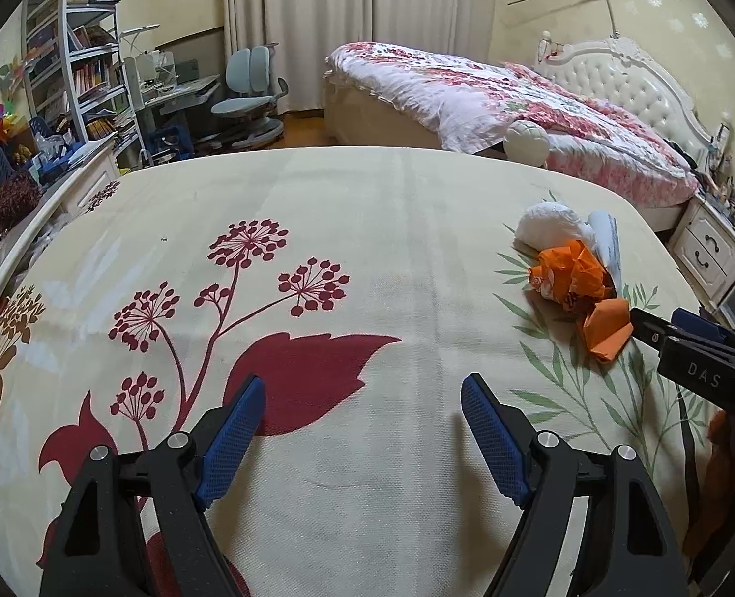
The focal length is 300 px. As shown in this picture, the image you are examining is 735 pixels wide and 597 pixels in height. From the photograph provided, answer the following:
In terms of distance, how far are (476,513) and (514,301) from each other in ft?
0.388

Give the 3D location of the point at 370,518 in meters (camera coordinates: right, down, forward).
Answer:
(0.001, 0.083, 0.092)

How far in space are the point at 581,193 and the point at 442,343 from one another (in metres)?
0.294

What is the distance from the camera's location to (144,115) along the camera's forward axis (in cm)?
121.6

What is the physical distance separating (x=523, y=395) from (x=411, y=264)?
0.100 metres

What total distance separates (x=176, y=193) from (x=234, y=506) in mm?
287

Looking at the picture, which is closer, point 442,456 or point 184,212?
point 442,456

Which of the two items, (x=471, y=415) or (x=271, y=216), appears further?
(x=271, y=216)

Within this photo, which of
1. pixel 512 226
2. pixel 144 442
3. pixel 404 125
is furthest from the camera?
pixel 404 125

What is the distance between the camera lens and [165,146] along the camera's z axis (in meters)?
1.358

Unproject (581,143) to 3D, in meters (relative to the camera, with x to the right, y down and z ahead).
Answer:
(0.531, -0.385, 0.541)

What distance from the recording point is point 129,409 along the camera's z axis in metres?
0.112

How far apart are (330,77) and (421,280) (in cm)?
197.6

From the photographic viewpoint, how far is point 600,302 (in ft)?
0.439

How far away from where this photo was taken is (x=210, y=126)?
2.052m

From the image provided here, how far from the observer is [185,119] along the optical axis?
1.870m

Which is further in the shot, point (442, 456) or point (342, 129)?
point (342, 129)

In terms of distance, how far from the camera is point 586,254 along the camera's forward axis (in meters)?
0.133

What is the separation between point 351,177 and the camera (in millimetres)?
257

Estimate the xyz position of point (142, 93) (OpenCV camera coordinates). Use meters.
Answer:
(-1.385, -1.276, 1.153)

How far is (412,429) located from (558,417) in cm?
7.4

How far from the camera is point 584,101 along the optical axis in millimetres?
1270

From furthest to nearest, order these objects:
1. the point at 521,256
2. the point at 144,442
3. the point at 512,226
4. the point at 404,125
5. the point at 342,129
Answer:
1. the point at 342,129
2. the point at 404,125
3. the point at 512,226
4. the point at 521,256
5. the point at 144,442
